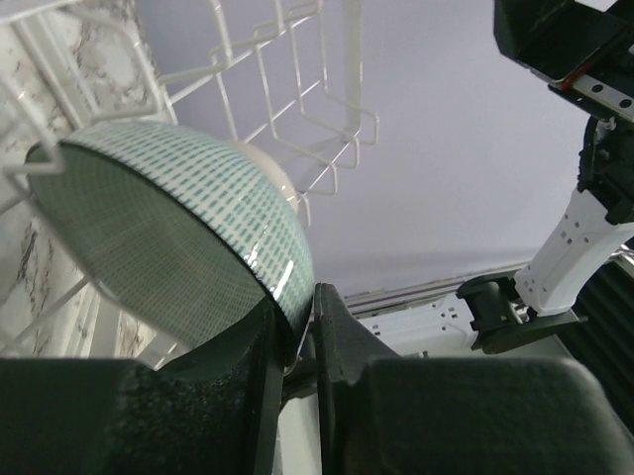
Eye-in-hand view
(1) Measure the point at (353, 306) to the teal bowl near (168, 237), straight line. [centimeters] Answer in JSON.
Solution: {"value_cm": 78.4}
(2) Find the depth of the point at (273, 179). [centimeters] Answer in JSON.
Solution: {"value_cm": 13.5}
(3) Which one is more in the foreground, the point at (353, 306) or the teal bowl near (168, 237)? Answer in JSON.
Solution: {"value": "teal bowl near (168, 237)"}
